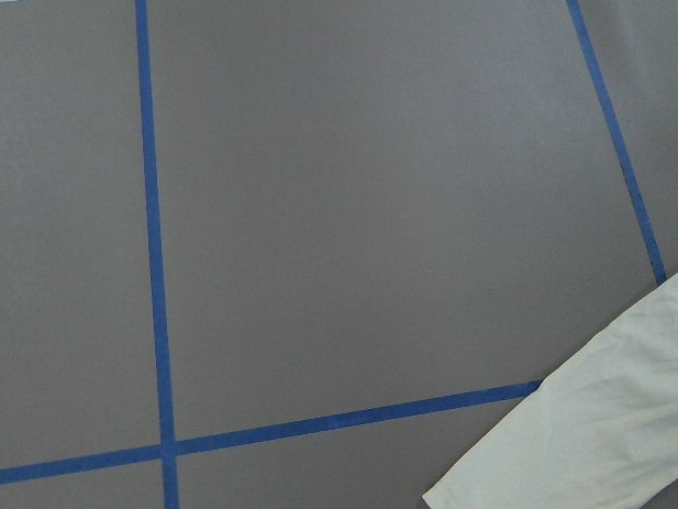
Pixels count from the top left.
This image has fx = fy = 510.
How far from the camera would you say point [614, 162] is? 0.443 m
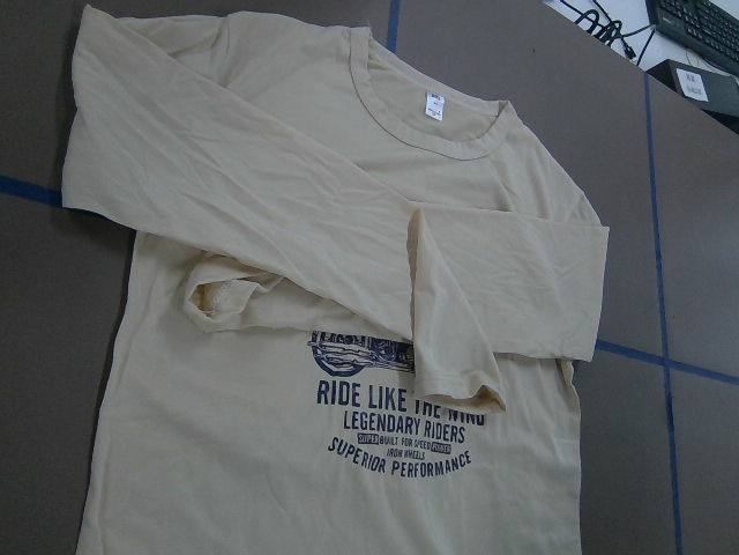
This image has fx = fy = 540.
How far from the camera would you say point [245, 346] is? 0.361 m
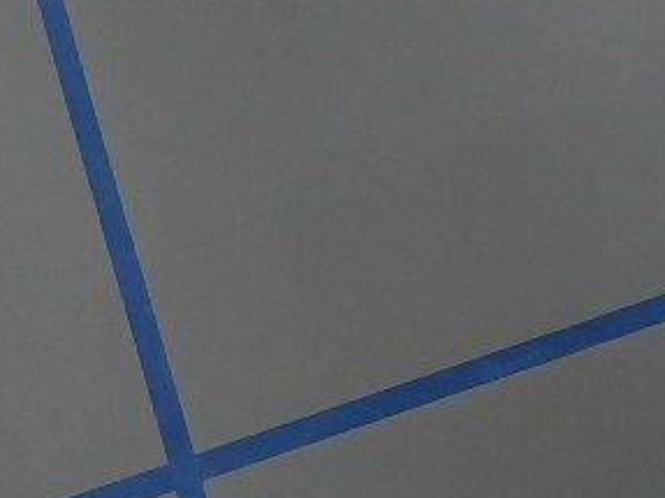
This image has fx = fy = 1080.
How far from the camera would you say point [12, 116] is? 0.428 m
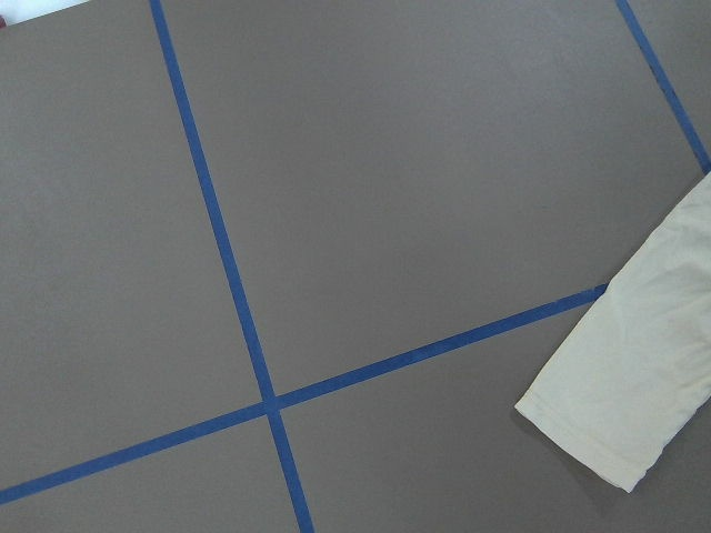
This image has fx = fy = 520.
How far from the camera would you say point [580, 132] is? 0.437 m
